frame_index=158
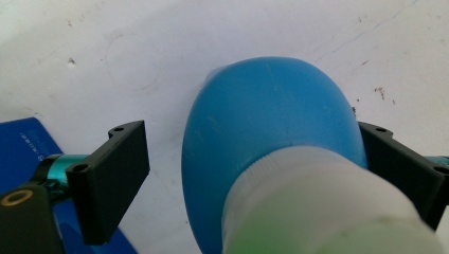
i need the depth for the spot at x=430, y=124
~232 mm
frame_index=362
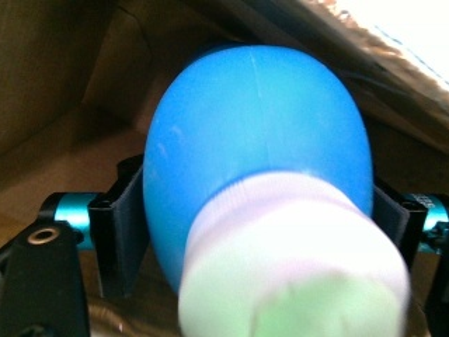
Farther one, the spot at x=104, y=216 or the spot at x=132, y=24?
the spot at x=132, y=24
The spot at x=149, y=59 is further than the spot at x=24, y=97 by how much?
~92 mm
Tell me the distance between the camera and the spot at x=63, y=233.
~68 mm
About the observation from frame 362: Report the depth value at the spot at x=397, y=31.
~216 mm
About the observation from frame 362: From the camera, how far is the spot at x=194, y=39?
~202 mm
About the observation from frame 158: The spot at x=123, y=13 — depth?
~198 mm
